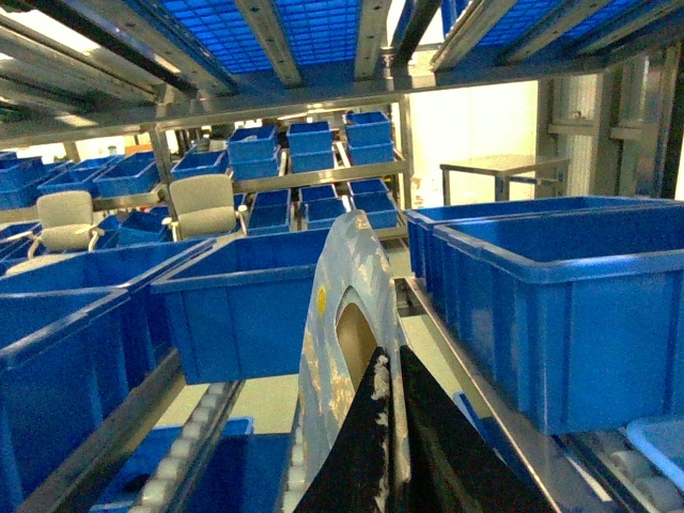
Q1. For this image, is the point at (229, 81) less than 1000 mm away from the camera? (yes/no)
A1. Yes.

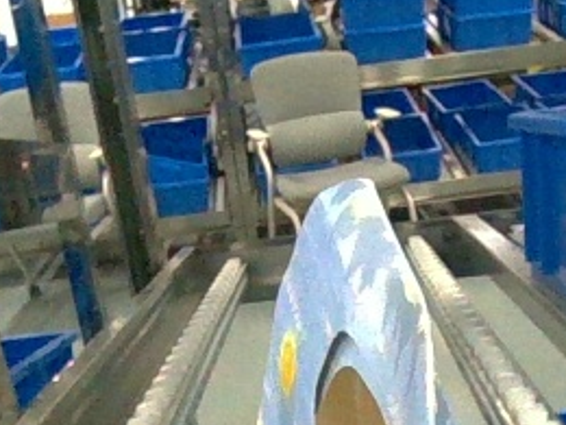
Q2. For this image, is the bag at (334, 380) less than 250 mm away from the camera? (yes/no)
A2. Yes.

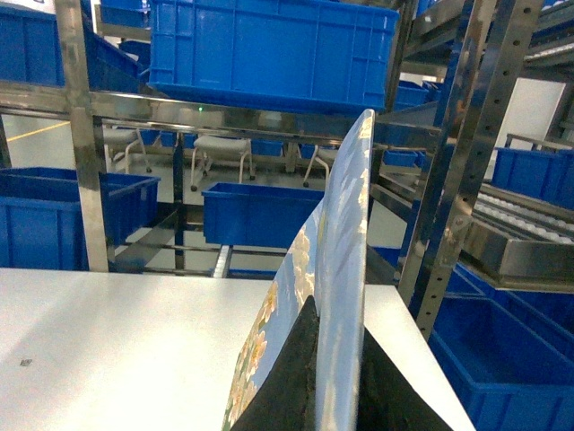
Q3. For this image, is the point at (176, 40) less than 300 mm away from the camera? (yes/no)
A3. No.

